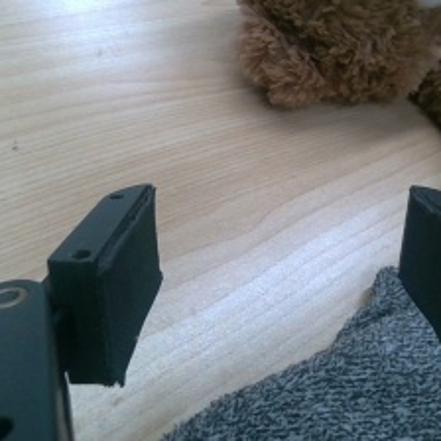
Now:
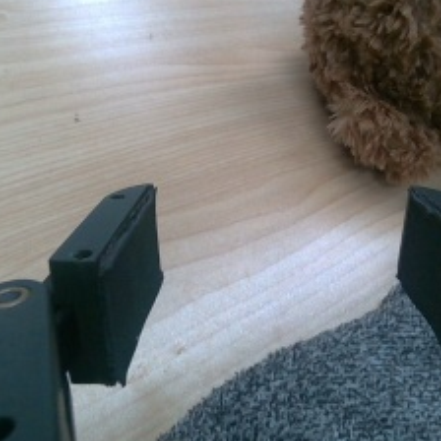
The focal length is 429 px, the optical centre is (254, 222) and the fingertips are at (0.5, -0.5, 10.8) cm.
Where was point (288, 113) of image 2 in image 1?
[243, 130]
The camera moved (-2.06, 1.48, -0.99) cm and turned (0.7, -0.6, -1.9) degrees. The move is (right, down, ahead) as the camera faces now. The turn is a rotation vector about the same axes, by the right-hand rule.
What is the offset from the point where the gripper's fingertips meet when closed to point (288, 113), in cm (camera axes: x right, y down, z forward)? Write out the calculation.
Match in image 1: (243, 130)
Lens distortion: small
With the camera's turn undone = (243, 130) rotated by (-0.7, 0.6, 1.9) degrees = (250, 135)
Shift in x = 250 - 288 = -38 px
Pixels from centre = 250 - 254 = -4 px
Depth = (focal length * move right - pixels from centre * move ahead) / shift = (429 * (-2.06) - (-4) * (-0.99)) / (-38) = (-883.74 - 3.96) / (-38) = -887.7 / (-38) = 23.4 cm
Right of the camera = (x - centre x) * depth / focal length = (288 - 254) * 23.4 / 429 = 1.9 cm
Down from the camera = (y - centre y) * depth / focal length = (113 - 222) * 23.4 / 429 = -5.9 cm
Offset = (right, down, depth) - fingertips = (1.9, -5.9, 23.4) - (0.5, -0.5, 10.8) = (1.4, -5.4, 12.6) cm
Between the fingers? no
